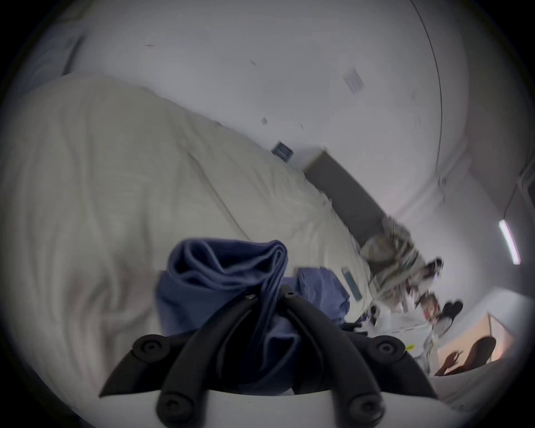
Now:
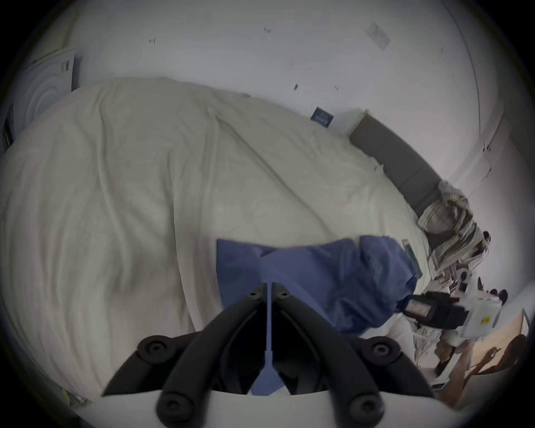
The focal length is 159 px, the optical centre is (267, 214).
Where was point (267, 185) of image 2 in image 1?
[223, 225]
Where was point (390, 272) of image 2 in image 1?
[321, 297]
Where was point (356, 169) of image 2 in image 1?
[304, 206]
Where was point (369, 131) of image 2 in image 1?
[325, 168]
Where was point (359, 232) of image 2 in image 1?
[297, 264]
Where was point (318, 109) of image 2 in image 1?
[280, 143]
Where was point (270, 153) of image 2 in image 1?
[228, 194]
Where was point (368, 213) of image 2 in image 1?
[309, 247]
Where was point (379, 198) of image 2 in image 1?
[322, 232]
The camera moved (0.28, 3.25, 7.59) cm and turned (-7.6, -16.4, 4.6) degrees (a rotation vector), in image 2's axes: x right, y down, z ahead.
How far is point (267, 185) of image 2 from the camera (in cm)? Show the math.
Match in image 1: (223, 225)
Lens distortion: small
Corrected for the turn = (223, 225) rotated by (7.6, 16.4, -4.6) degrees = (270, 205)
Disparity in y = 205 - 185 = 20 px
Pixels from centre = 205 - 214 = -9 px
Depth = (focal length · move down - pixels from centre · move ahead) / disparity = (159 · 3.25 - (-9) · 7.59) / 20 = (516.75 - (-68.31)) / 20 = 585.06 / 20 = 29.3 cm
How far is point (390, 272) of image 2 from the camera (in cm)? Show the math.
Match in image 1: (321, 297)
Lens distortion: too large to triangulate
Estimated depth ≈ 22.9 cm
